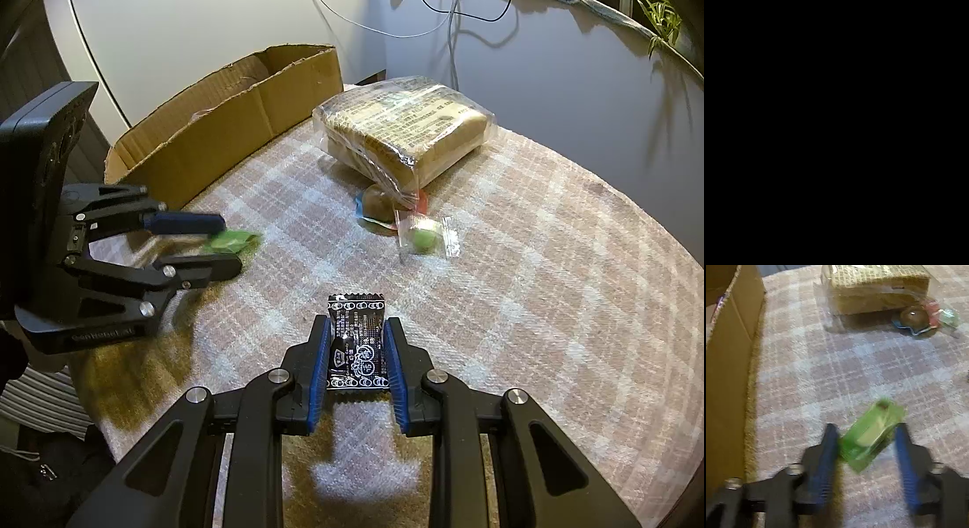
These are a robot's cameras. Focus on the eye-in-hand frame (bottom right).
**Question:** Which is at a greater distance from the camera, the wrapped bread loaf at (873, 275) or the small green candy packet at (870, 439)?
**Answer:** The wrapped bread loaf

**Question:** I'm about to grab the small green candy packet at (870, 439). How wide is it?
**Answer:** 24 millimetres

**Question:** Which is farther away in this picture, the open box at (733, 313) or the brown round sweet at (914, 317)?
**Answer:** The brown round sweet

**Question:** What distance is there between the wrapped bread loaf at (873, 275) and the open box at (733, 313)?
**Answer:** 108 millimetres

